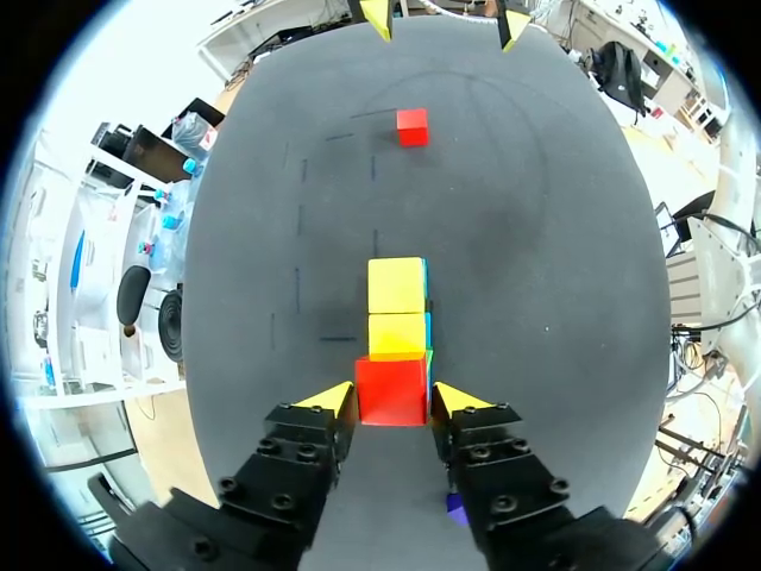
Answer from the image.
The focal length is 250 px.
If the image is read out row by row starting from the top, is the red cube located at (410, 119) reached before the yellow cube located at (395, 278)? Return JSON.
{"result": "yes"}

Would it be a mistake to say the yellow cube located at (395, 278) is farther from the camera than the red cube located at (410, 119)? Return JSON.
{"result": "yes"}

